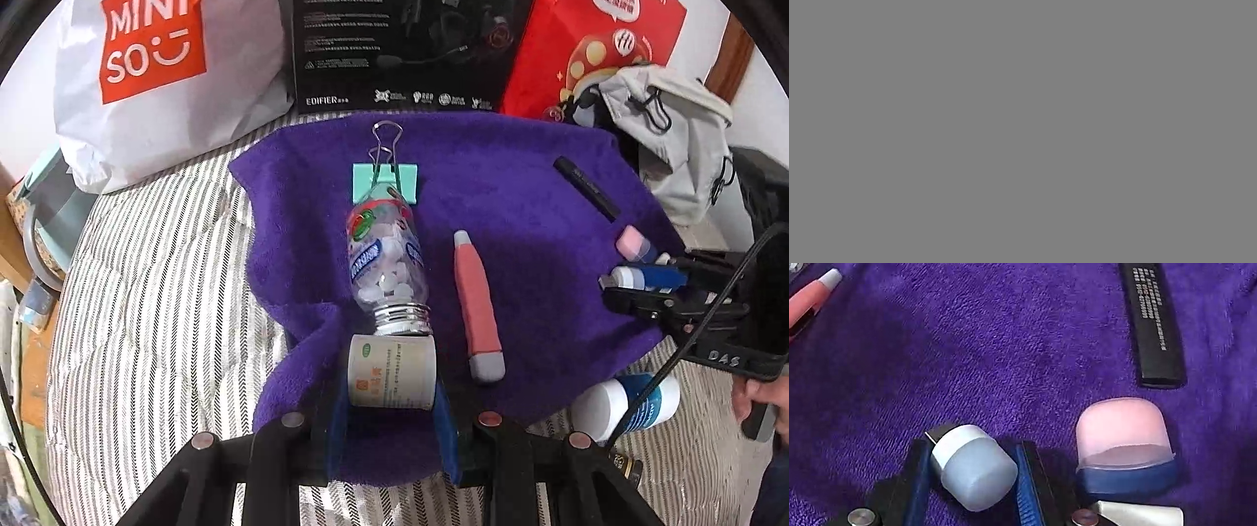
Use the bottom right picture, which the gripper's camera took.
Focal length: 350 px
> Not the length, the width: how wide is the small grey-blue capped bottle near (975, 465)?
Options: 2.8 centimetres | 4.8 centimetres
2.8 centimetres
> Taking depth into account, what's the distance between the small grey-blue capped bottle near (975, 465) and the pink-lidded jar near (1126, 448)?
Options: 7.1 centimetres | 5.0 centimetres
5.0 centimetres
